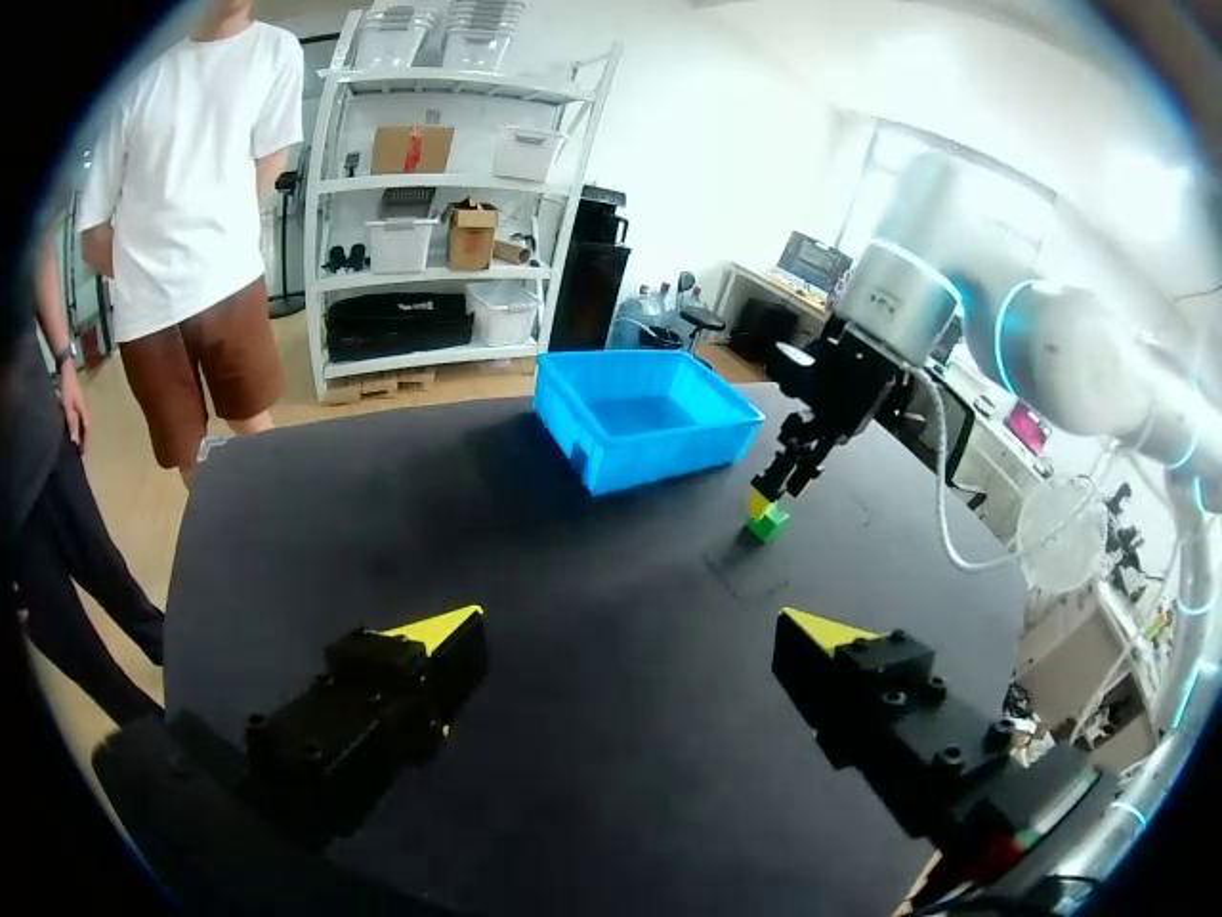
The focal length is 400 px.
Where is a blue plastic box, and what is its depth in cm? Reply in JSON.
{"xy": [638, 419], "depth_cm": 50.8}
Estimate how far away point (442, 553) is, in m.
0.29
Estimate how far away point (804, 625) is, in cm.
9.0
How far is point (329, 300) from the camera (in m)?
1.37
